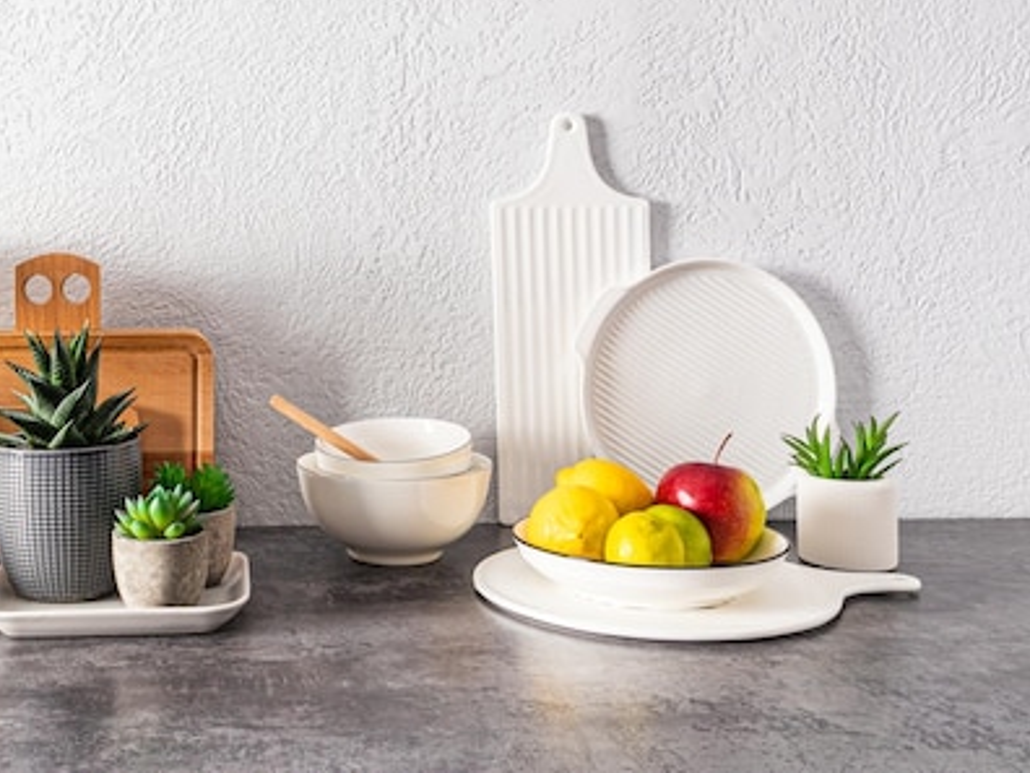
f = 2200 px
At full length, the bowl of fruit at (651, 534) measures close to 0.2 m.
From one end to the other, the white ceramic tray at (724, 620) is roughly 0.3 m.
The estimate for the length of the white ceramic bowl at (659, 576) is 0.2 m.
